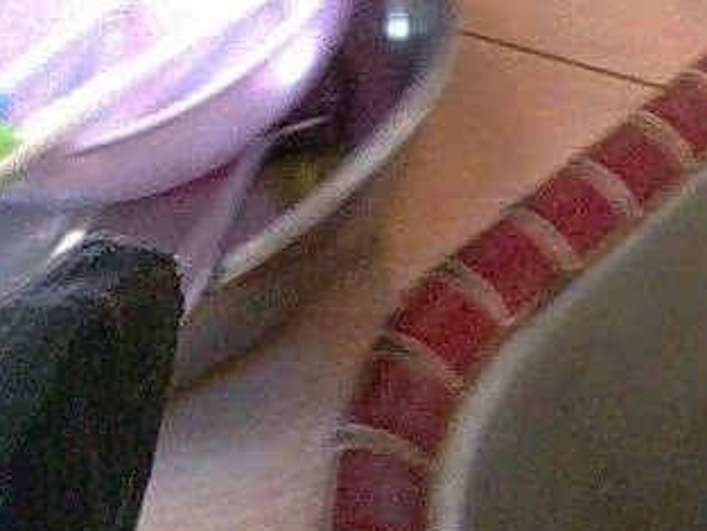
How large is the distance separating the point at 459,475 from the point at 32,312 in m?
0.097

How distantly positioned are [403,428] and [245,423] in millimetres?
29

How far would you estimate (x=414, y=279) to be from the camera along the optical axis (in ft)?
0.591

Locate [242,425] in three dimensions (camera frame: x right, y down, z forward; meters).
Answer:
(-0.020, 0.029, 0.165)

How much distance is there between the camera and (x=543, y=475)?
0.594 ft

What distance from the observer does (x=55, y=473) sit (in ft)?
0.227

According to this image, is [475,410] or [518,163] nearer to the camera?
[475,410]

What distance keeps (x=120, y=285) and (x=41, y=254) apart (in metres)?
0.158

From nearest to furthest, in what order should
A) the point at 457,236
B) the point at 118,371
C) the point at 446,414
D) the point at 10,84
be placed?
the point at 118,371 → the point at 446,414 → the point at 457,236 → the point at 10,84

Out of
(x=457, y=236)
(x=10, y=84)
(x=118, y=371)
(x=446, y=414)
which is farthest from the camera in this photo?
(x=10, y=84)

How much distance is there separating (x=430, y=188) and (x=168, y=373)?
11.4 centimetres

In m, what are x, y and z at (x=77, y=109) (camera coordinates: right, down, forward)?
(-0.052, -0.029, 0.171)

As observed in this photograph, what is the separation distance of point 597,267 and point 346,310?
2.04 inches

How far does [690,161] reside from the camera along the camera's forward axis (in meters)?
0.192

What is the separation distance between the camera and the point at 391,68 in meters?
0.212

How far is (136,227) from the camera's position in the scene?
20.6cm

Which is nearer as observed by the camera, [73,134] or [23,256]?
[73,134]

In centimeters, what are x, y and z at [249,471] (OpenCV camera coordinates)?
(-1.8, 3.5, 15.6)

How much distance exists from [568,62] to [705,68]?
0.113 feet

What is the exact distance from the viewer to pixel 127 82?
0.616 ft

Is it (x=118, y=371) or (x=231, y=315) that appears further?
(x=231, y=315)

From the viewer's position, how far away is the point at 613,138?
0.635 ft

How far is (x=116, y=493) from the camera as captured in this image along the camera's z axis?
82mm
